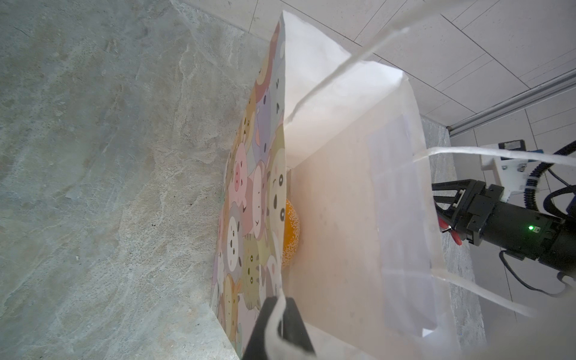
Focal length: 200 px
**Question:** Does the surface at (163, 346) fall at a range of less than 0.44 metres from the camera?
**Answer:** Yes.

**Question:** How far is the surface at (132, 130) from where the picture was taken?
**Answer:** 0.309 metres.

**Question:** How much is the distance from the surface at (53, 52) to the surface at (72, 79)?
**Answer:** 0.042 metres.

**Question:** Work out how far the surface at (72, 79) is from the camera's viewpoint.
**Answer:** 0.291 metres.

